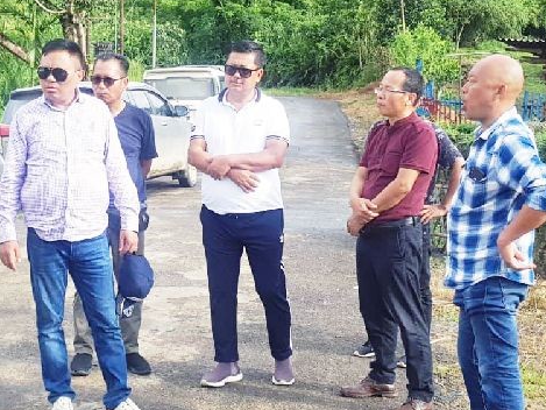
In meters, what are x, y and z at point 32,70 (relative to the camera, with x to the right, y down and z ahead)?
(-6.59, -3.68, 24.05)

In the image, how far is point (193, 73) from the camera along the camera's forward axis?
56.9 feet

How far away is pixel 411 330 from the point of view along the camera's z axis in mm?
4774

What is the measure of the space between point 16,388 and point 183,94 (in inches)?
497

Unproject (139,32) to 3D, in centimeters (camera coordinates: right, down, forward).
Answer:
(-633, -819, 4191)

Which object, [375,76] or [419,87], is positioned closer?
[419,87]

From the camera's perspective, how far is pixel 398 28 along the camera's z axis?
37.9 metres

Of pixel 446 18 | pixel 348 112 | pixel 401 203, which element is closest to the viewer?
pixel 401 203

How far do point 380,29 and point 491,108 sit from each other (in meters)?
36.6

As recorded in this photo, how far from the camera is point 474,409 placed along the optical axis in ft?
14.1

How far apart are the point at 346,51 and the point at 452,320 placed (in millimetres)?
37369

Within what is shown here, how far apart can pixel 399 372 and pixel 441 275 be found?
286 centimetres

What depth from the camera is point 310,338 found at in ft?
20.5

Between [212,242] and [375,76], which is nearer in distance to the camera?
[212,242]

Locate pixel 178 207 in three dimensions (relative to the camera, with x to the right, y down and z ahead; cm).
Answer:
(-129, 4, 1216)

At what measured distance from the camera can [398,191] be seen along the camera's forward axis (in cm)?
466

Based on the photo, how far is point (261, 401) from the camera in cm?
492

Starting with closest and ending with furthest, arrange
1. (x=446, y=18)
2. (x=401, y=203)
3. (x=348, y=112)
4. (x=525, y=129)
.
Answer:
(x=525, y=129) → (x=401, y=203) → (x=348, y=112) → (x=446, y=18)

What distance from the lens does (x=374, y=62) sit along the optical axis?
4001 cm

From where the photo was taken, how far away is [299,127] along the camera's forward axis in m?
25.6

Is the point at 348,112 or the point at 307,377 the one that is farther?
the point at 348,112

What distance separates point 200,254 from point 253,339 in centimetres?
294

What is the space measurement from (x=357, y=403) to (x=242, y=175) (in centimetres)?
140
